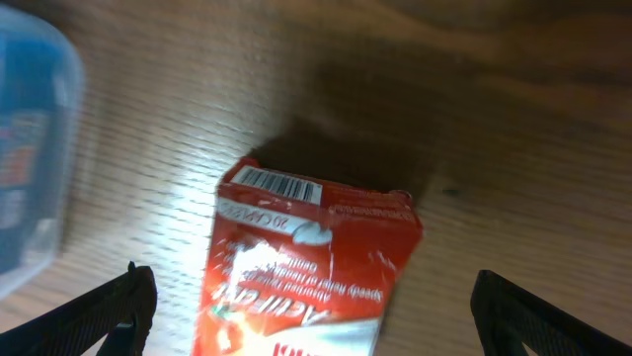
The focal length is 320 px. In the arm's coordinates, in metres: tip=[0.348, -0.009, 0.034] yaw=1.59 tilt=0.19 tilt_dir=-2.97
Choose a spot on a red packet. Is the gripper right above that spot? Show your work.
Red packet: at (317, 237)
Where the gripper would land: (313, 273)
Gap right in the picture ~ 0.001 m
Gap up in the picture ~ 0.012 m
Picture right, in the arm's axes = (cos(yaw), sin(yaw)) = (cos(1.59), sin(1.59)) = (-0.019, 1.000)
Picture up, in the arm's axes = (-sin(yaw), cos(yaw)) = (-1.000, -0.019)
Move = gap right * picture right + gap up * picture up = 0.001 * (-0.019, 1.000) + 0.012 * (-1.000, -0.019) = (-0.012, 0.001) m
New position = tip + move = (0.348, -0.009) + (-0.012, 0.001) = (0.336, -0.008) m
Distance to move = sqrt((-0.012)**2 + 0.001**2) = 0.012 m
Lined up (within 0.02 m)? 0.012 < 0.02, so yes
